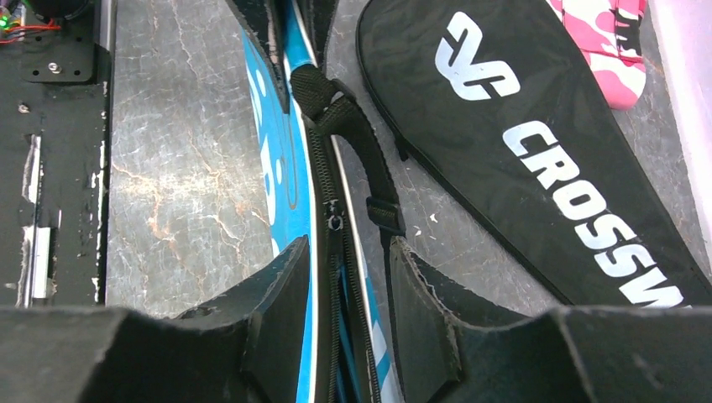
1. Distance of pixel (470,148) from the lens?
40.7 cm
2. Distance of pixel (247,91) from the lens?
41.7 cm
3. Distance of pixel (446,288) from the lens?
9.1 cm
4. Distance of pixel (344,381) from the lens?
16.9 cm
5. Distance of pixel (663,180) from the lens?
46.1 cm
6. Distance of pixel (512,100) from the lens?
40.8 cm
